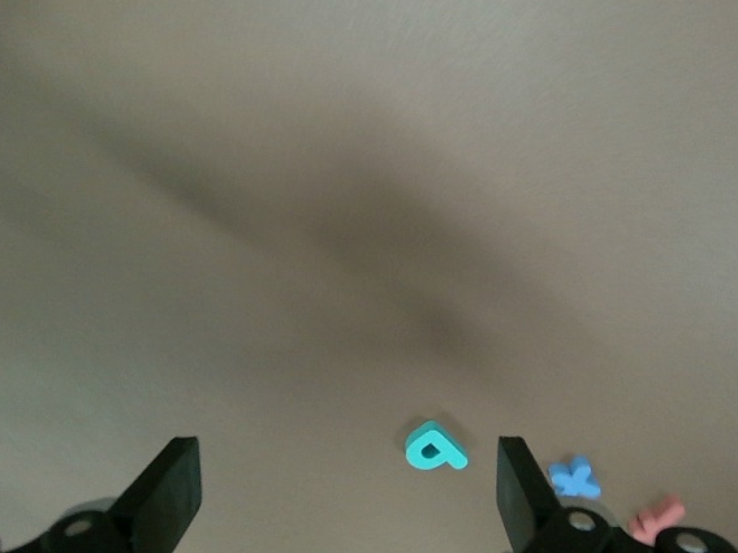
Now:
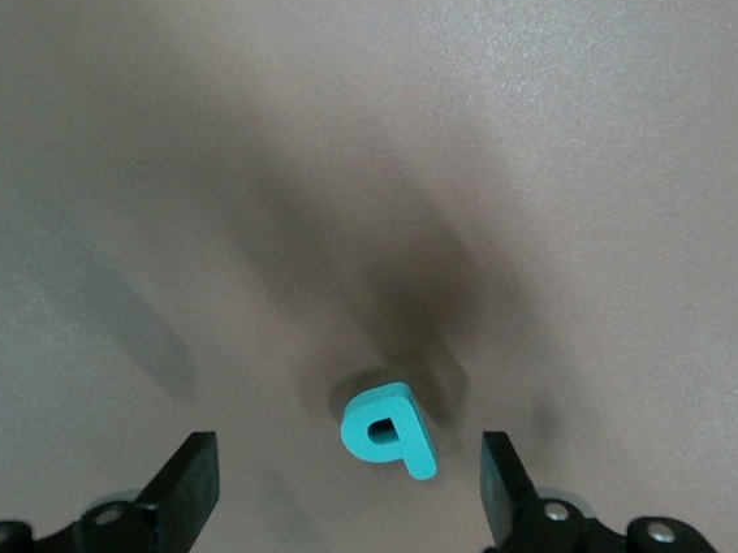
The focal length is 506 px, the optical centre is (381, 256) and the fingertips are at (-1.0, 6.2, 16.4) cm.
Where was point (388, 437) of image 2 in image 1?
[434, 453]
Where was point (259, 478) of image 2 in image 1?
[354, 490]
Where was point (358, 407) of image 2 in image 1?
[412, 442]
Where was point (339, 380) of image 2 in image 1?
[395, 430]
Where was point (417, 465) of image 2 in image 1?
[455, 461]
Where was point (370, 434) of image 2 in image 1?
[423, 454]
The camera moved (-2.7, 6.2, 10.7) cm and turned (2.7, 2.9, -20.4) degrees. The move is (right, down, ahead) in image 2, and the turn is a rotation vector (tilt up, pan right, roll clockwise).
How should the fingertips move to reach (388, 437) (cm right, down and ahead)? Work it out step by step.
In image 1: (434, 453)
Lens distortion: small
Corrected for the turn = (434, 453) rotated by (-2.7, -2.9, 20.4) degrees = (332, 482)
Shift in x = 332 − 388 = -56 px
Pixels from centre = 332 − 381 = -49 px
Depth = (focal length × move right − pixels from centre × move ahead) / shift = (506 × (-2.7) − (-49) × 10.7) / (-56) = (-1366.2 − (-524.3)) / (-56) = -841.9 / (-56) = 15.0 cm
Right of the camera = (x − centre x) × depth / focal length = (388 − 381) × 15.0 / 506 = 0.2 cm
Down from the camera = (y − centre y) × depth / focal length = (437 − 256) × 15.0 / 506 = 5.4 cm
From the fingertips = (right, down, depth) − fingertips = (0.2, 5.4, 15.0) − (-1.0, 6.2, 16.4) = (1.2, -0.8, -1.4) cm
Between the fingers? yes
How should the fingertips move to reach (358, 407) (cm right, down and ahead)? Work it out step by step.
In image 1: (412, 442)
Lens distortion: small
Corrected for the turn = (412, 442) rotated by (-2.7, -2.9, 20.4) degrees = (315, 464)
Shift in y = 464 − 407 = 57 px
Pixels from centre = 464 − 256 = 208 px
Depth = (focal length × move down − pixels from centre × move ahead) / shift = (506 × 6.2 − 208 × 10.7) / 57 = (3137.2 − 2225.6) / 57 = 911.6 / 57 = 16.0 cm
Right of the camera = (x − centre x) × depth / focal length = (358 − 381) × 16.0 / 506 = -0.7 cm
Down from the camera = (y − centre y) × depth / focal length = (407 − 256) × 16.0 / 506 = 4.8 cm
From the fingertips = (right, down, depth) − fingertips = (-0.7, 4.8, 16.0) − (-1.0, 6.2, 16.4) = (0.3, -1.4, -0.4) cm
Between the fingers? maybe
